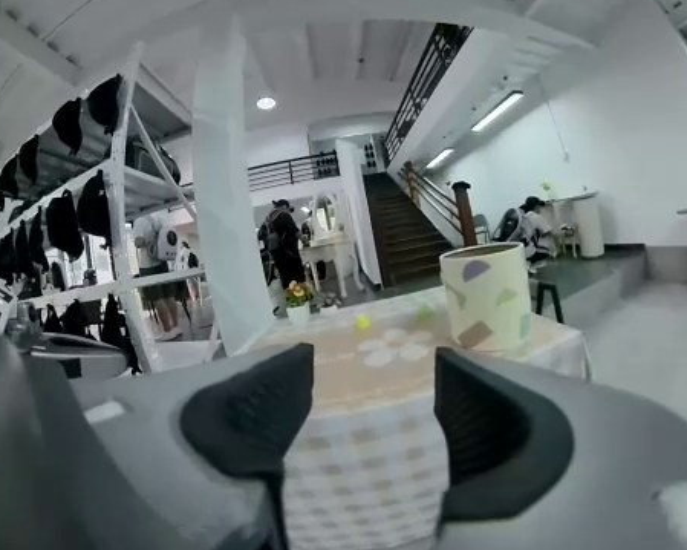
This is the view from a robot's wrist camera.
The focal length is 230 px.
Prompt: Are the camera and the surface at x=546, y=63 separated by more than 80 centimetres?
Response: Yes

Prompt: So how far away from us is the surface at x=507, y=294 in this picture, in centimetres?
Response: 34.7 centimetres, roughly.

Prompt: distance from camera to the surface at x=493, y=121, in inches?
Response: 114.0 inches.

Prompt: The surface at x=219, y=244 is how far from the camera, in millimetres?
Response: Approximately 1051 millimetres.

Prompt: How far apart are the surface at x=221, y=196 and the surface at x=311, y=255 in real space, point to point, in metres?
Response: Approximately 2.227 metres.

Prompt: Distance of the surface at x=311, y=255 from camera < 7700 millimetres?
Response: Yes

